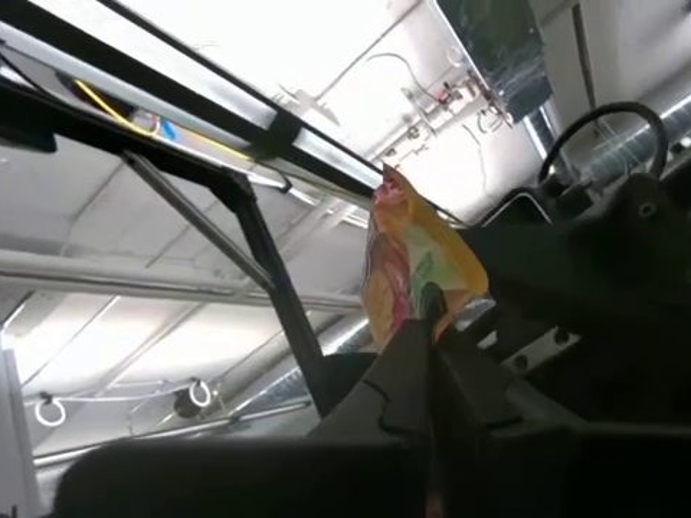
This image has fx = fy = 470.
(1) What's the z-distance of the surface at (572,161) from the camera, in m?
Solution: 3.69
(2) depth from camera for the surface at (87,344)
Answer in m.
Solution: 3.52
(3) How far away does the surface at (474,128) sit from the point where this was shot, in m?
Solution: 3.09
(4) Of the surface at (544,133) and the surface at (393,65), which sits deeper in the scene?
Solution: surface at (544,133)
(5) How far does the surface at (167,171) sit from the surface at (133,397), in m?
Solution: 4.20
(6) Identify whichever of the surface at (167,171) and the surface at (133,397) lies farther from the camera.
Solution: surface at (133,397)
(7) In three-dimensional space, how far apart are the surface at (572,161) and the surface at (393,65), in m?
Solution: 1.98
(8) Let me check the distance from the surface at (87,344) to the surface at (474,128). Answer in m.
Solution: 3.15
